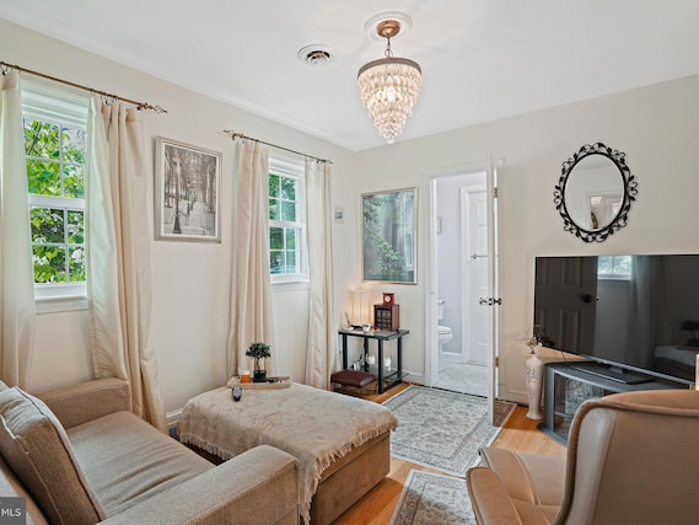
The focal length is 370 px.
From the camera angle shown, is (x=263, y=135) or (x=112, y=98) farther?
(x=263, y=135)

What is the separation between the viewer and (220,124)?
116 inches

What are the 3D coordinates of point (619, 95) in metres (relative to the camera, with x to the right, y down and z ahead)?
(2.11, -1.31, 3.03)

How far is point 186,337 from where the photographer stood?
271 centimetres

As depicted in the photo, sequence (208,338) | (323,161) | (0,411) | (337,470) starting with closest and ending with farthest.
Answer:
1. (0,411)
2. (337,470)
3. (208,338)
4. (323,161)

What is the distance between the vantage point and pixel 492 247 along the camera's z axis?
3.13 metres

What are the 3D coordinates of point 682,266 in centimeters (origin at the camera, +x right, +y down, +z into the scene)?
(200, 2, 235)

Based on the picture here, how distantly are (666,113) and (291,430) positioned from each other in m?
3.42

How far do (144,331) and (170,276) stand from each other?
0.45 metres

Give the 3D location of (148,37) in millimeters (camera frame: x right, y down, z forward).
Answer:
(-1196, -1331, 2170)

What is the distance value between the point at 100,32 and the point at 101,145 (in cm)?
64

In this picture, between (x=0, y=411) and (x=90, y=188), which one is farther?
(x=90, y=188)

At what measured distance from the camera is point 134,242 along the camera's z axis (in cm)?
229

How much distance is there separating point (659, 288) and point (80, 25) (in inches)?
150

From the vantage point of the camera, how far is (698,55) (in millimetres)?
2543

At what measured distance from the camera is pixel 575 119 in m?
3.21

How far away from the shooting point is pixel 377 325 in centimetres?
415

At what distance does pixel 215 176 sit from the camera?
289 centimetres

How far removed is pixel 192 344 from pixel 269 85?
2029mm

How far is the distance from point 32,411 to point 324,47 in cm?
228

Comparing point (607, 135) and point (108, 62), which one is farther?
point (607, 135)

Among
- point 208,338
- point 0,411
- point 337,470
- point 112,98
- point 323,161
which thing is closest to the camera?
point 0,411

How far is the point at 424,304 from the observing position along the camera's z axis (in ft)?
13.3
